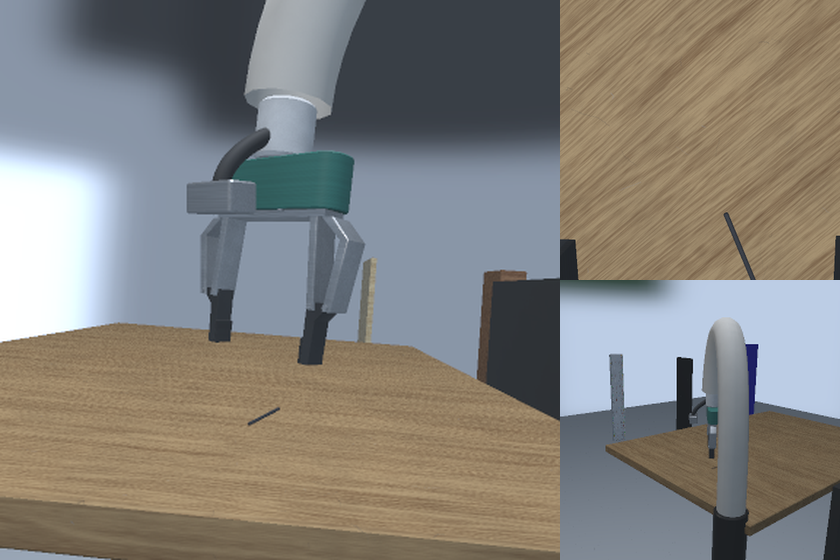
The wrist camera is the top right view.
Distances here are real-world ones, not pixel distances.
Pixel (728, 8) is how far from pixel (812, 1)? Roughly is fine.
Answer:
The 3D distance between pixel (812, 1) and pixel (728, 8) comes to 2 inches.
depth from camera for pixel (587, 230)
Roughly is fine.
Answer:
The range from the camera to pixel (587, 230) is 7 inches.
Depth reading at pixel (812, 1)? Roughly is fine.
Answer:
The camera sees pixel (812, 1) at a depth of 6 inches.
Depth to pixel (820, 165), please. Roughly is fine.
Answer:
Pixel (820, 165) is at a depth of 7 inches.
